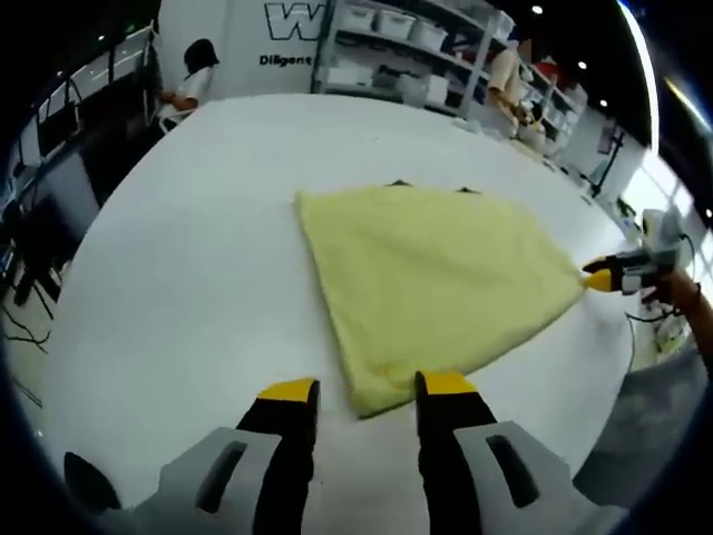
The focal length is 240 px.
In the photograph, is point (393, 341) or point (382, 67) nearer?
point (393, 341)

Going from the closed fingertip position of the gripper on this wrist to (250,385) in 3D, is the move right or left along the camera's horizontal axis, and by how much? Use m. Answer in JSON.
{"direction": "left", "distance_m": 0.063}

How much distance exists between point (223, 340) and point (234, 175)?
8.66 inches

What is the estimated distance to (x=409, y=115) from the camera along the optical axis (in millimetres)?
715

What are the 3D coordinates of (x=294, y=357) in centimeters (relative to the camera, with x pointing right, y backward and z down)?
(-4.1, -13.5, 5.5)

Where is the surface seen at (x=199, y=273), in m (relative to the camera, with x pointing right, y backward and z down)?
(-0.129, -0.158, 0.005)

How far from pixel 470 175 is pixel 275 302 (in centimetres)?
42.0

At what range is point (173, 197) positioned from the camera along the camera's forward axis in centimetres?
21.2

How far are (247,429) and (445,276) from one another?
0.591ft

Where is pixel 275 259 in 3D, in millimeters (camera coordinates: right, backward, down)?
(-69, -182, -7)

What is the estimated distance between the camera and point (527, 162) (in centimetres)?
78.5

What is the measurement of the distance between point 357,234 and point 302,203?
7.0 centimetres

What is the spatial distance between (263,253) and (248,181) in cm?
12.8

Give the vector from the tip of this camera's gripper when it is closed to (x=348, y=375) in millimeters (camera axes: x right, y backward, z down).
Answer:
(-6, -9, 15)

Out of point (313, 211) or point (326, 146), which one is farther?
point (326, 146)

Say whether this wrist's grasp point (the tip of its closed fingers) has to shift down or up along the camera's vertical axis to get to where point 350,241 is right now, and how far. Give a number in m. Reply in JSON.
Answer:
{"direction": "up", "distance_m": 0.073}

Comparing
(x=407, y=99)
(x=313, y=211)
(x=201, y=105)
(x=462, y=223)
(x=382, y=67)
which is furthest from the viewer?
(x=382, y=67)

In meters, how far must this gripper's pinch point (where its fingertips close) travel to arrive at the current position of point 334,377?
0.022

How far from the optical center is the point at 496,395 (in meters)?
0.135

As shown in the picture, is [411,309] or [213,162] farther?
[213,162]

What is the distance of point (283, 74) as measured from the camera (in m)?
1.692

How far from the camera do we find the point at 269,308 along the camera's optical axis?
15.4 cm

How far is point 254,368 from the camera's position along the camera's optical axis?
0.408 ft

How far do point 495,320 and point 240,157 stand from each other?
37.8cm

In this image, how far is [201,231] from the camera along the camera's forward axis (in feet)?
0.612

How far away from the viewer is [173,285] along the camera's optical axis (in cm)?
14.5

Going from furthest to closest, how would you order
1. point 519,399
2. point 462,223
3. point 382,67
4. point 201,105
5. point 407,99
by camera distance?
point 382,67 → point 407,99 → point 201,105 → point 462,223 → point 519,399
